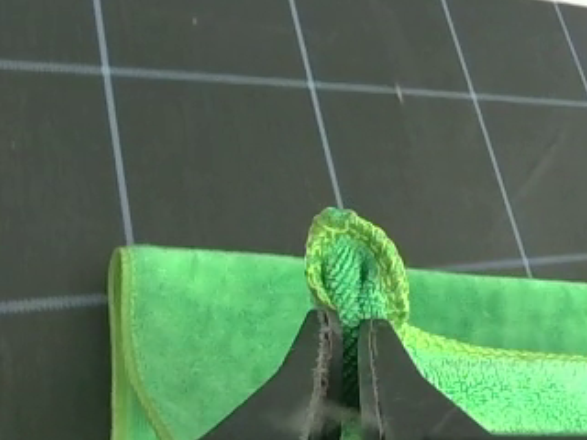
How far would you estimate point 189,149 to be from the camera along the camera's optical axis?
340 millimetres

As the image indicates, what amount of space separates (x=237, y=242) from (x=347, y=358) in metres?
0.20

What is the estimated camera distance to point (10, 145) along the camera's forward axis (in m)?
0.31

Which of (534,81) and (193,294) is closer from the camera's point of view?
(193,294)

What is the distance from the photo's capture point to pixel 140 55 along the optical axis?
352 mm

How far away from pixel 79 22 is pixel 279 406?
292 mm

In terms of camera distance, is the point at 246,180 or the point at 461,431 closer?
the point at 461,431

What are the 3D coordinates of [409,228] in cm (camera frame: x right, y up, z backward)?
(6.1, -0.5, -37.1)

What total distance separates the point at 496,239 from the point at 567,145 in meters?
0.10

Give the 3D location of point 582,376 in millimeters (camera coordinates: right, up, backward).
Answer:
(77, -42, -184)

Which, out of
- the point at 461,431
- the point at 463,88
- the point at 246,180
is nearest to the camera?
the point at 461,431

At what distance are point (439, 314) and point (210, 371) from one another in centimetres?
11.9

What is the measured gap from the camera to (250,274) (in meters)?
0.31

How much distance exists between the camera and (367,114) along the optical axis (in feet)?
1.28

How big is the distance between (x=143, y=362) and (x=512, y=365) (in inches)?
5.81

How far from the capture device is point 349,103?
0.39 meters

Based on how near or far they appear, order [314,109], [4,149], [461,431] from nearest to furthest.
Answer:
[461,431] → [4,149] → [314,109]

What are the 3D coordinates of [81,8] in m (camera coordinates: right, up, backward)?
(-0.098, 0.098, -0.350)

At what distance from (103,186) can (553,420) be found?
21.2cm

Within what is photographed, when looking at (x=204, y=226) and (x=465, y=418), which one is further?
(x=204, y=226)

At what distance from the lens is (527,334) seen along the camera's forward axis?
35.7 centimetres

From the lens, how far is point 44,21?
0.34 meters

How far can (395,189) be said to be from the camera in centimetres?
37.8
